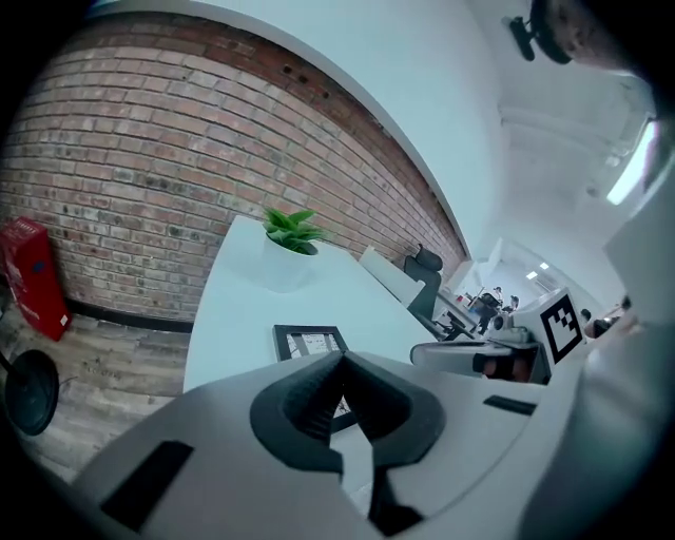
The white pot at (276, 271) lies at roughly 10.8 in from the camera.
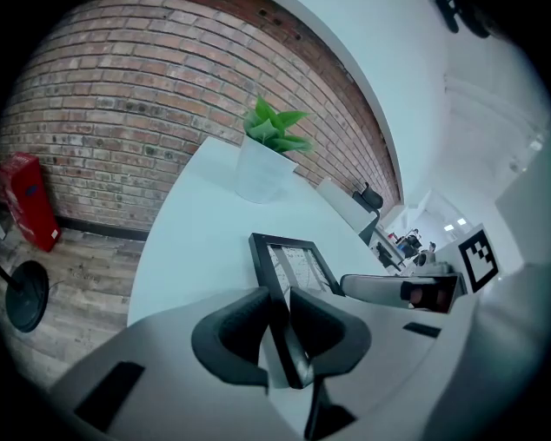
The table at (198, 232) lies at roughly 5.3 in from the camera.
